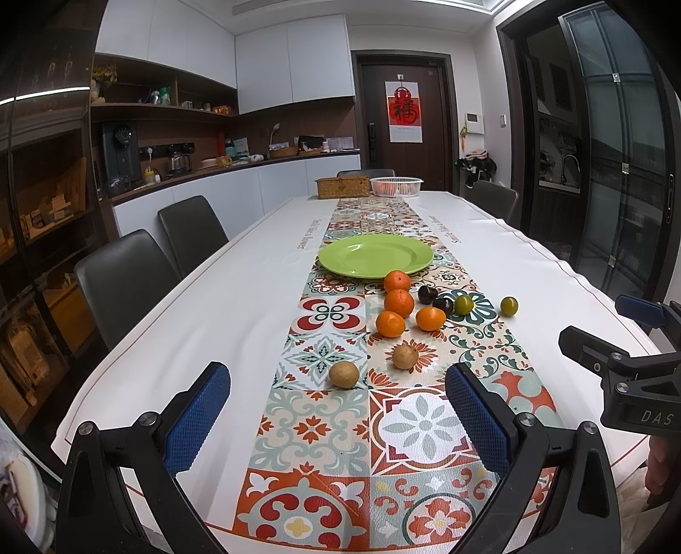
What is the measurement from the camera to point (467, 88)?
1721mm

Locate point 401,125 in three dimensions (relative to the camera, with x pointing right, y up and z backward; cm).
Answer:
(62.7, 161.1, -215.1)

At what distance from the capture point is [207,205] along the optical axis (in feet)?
3.938

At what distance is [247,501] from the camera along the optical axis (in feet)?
0.463

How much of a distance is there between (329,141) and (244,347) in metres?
2.268

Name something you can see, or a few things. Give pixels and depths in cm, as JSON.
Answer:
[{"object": "white basket", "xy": [396, 186], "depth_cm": 111.0}, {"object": "wicker box", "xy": [343, 186], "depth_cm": 118.0}, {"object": "green plate", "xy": [376, 256], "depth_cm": 51.5}]

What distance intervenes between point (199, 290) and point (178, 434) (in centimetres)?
45.9

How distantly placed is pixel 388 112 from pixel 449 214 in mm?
1945

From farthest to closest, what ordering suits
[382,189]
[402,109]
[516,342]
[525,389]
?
[402,109] > [382,189] > [516,342] > [525,389]

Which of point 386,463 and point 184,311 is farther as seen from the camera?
point 184,311

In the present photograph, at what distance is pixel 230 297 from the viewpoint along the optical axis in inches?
16.83

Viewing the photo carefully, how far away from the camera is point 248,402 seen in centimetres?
23.2

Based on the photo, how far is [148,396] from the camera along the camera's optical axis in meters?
0.231

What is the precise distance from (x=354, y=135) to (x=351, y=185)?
1273mm

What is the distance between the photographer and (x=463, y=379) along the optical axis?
91mm

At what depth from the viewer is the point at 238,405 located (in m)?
0.228

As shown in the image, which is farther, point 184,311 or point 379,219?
point 379,219

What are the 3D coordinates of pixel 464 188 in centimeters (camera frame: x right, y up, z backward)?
(121.5, 96.5, -216.6)
